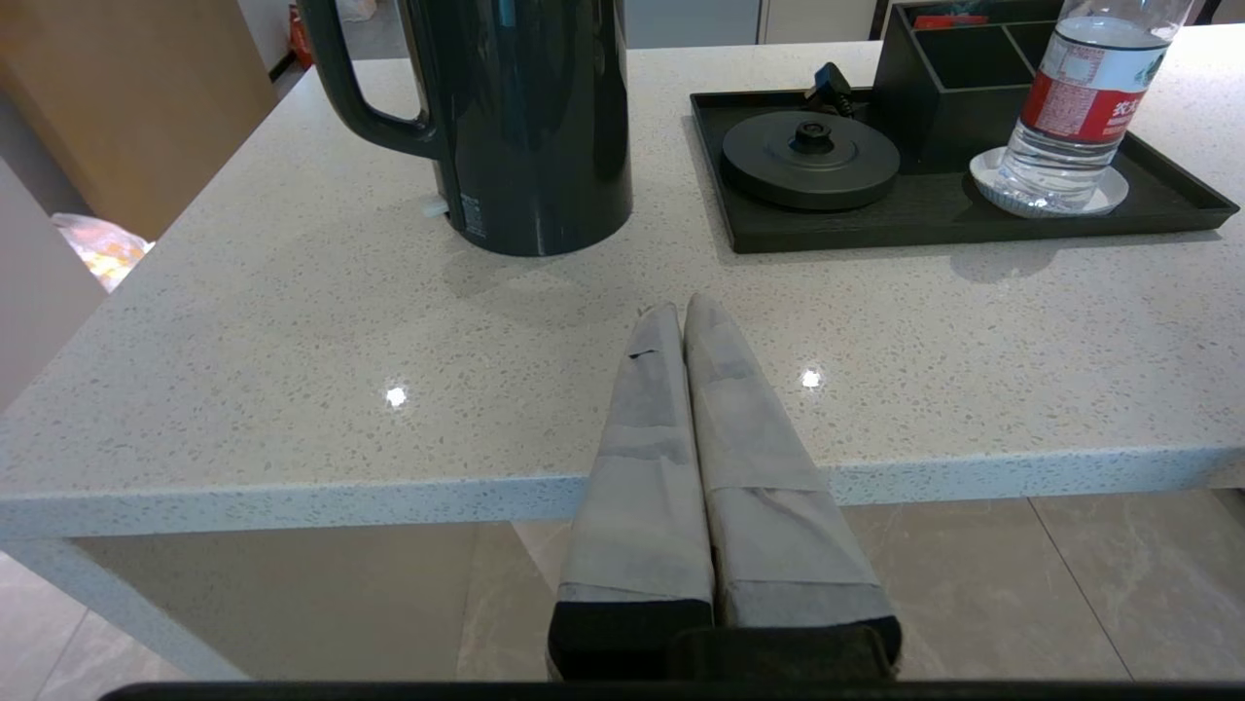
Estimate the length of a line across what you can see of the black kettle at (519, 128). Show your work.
True span ≈ 17.7 cm
Opposite edges: (349, 128), (627, 128)
Span in the image = 627 − 349 = 278 px
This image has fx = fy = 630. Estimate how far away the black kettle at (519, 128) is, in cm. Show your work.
Distance = focal length × true span ÷ span in the image = 630 × 17.7 ÷ 278 = 40.1 cm
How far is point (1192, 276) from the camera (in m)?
0.416
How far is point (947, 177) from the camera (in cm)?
51.1
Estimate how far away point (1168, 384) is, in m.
0.349
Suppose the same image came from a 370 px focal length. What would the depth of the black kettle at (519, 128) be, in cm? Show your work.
Distance = focal length × true span ÷ span in the image = 370 × 17.7 ÷ 278 = 23.6 cm
